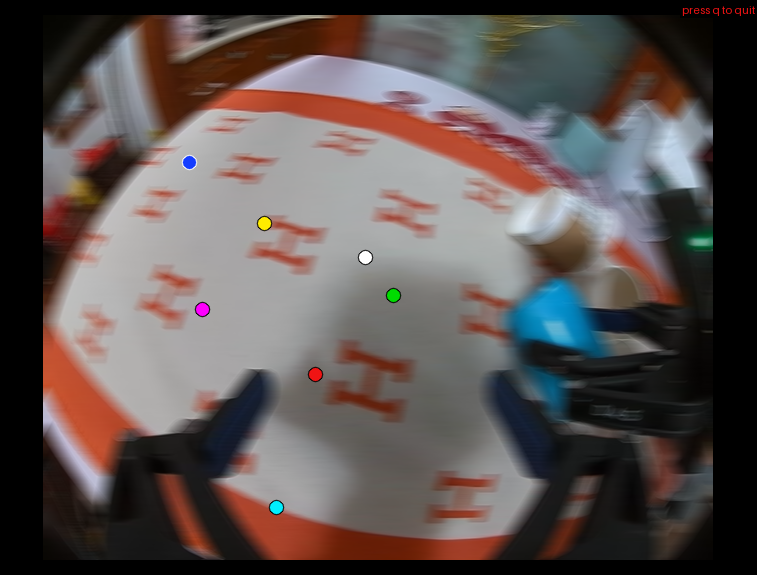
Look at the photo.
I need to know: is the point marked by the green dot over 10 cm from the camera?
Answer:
Yes
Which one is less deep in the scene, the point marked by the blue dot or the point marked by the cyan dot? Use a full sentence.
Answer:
From the camera's viewpoint, the closer of the point marked by the blue dot and the point marked by the cyan dot is the point marked by the cyan dot.
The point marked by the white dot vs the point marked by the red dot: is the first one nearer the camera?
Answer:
No
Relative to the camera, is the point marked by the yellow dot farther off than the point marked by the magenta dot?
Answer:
Yes
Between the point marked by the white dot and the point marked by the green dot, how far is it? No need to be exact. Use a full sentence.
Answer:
The distance of the point marked by the green dot from the point marked by the white dot is about 4 cm.
